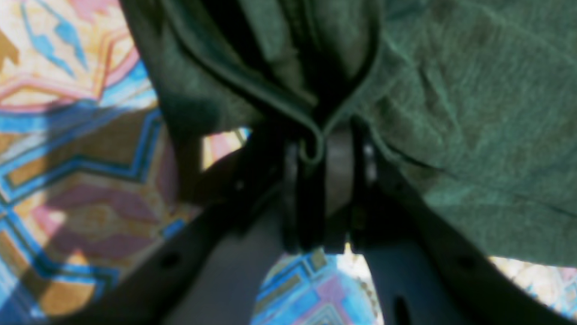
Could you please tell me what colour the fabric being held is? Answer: The fabric is a dark, greyish green.
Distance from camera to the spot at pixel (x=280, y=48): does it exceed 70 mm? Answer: Yes
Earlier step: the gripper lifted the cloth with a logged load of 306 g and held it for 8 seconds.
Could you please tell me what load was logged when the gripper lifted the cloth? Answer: The logged load was 306 g.
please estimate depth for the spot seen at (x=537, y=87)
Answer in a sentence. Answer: As far as I can tell, the spot seen at (x=537, y=87) is 122 mm from the camera.
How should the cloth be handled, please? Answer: Pinch it gently and lift slowly.
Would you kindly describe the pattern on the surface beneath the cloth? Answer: Multicoloured geometric shapes with blue outlines.
